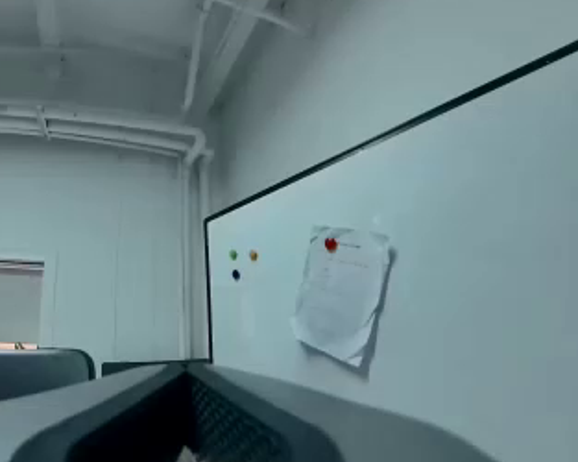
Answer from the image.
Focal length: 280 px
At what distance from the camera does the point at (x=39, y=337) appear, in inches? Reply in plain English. The point at (x=39, y=337) is at a depth of 53.6 in.
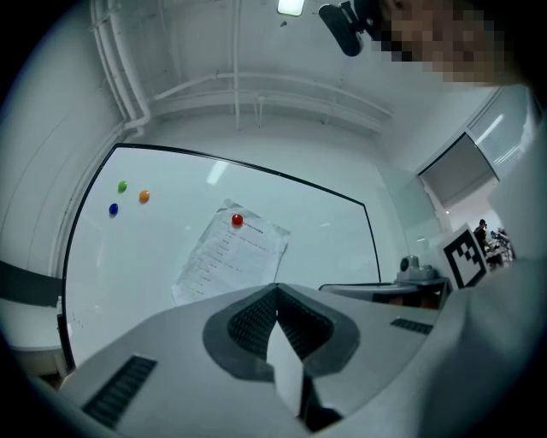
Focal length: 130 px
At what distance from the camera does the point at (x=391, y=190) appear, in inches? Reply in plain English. The point at (x=391, y=190) is at a depth of 53.7 in.
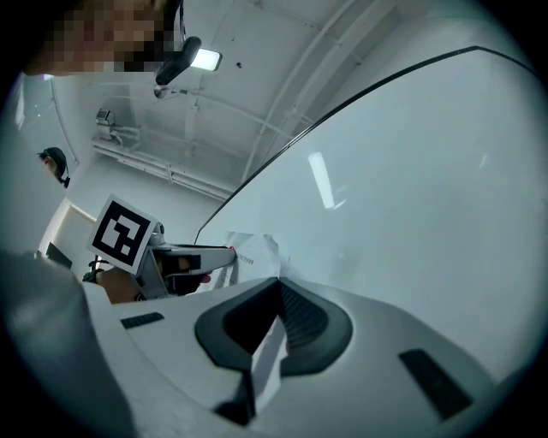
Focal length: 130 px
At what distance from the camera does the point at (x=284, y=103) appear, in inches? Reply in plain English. The point at (x=284, y=103) is at a depth of 55.2 in.
